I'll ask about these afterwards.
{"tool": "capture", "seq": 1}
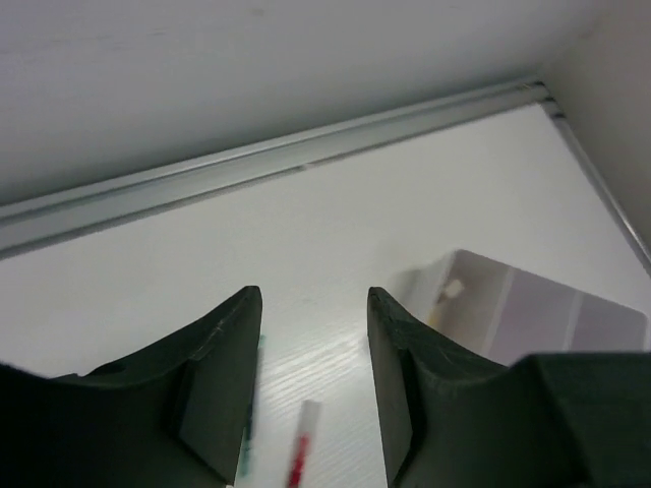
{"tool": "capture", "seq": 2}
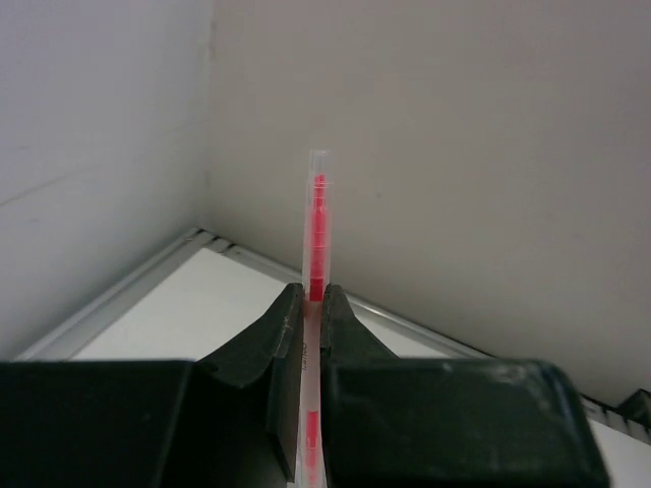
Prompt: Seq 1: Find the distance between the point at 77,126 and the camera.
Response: 13.0 inches, roughly.

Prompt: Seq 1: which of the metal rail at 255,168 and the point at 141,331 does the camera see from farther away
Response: It would be the metal rail at 255,168.

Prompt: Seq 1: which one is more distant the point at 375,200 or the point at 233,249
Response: The point at 375,200 sits farther back.

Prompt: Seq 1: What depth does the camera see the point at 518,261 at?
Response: The point at 518,261 sits about 18.0 inches away.

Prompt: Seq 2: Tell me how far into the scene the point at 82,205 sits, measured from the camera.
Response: About 17.1 inches from the camera.

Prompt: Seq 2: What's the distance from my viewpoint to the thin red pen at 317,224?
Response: 5.5 inches from the camera.

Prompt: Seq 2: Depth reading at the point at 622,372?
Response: I'd estimate 23.3 inches.

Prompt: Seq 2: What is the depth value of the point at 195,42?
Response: The depth is 19.8 inches.

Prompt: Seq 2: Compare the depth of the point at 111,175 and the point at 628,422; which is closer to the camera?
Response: The point at 111,175 is closer to the camera.

